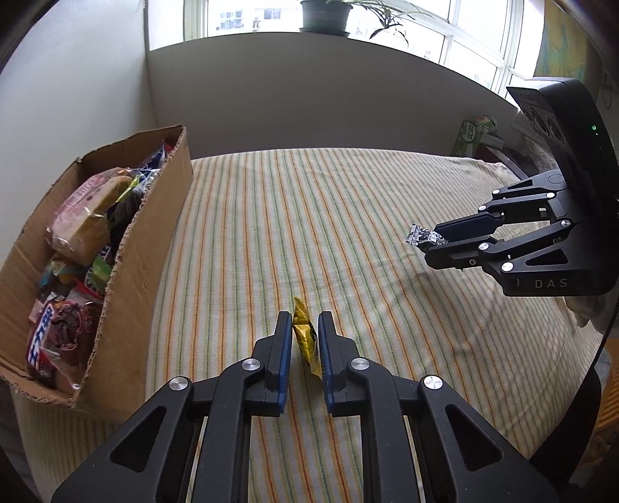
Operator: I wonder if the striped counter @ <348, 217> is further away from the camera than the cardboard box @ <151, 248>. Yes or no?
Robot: yes
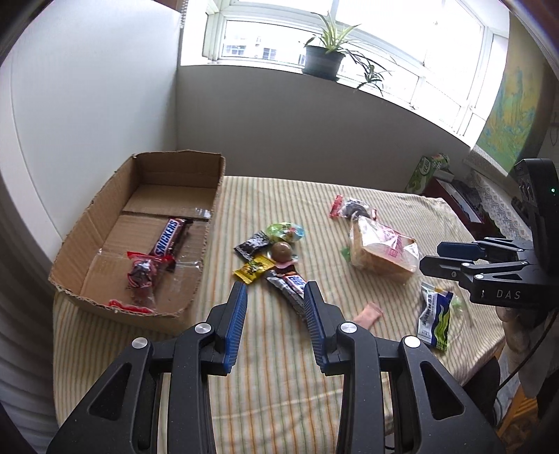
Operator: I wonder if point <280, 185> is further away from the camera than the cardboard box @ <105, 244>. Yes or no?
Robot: yes
